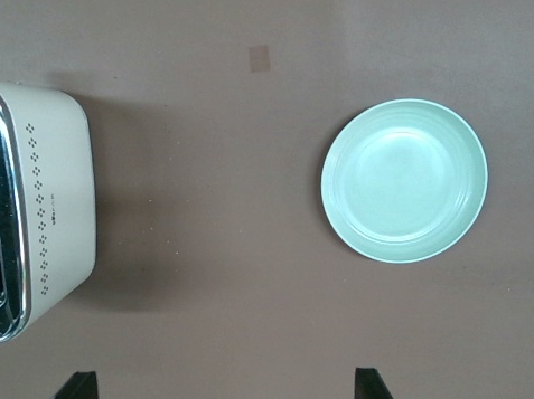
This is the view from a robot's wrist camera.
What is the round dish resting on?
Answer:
It is resting on a plain grey-brown surface.
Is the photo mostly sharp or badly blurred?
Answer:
Mostly sharp
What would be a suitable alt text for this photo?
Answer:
A pale green plate and part of a white appliance on a grey-brown surface, seen from above with dark gripper tips at the bottom edge.
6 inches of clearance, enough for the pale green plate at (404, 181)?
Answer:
no
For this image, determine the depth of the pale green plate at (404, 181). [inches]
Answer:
I'd estimate 21.1 inches.
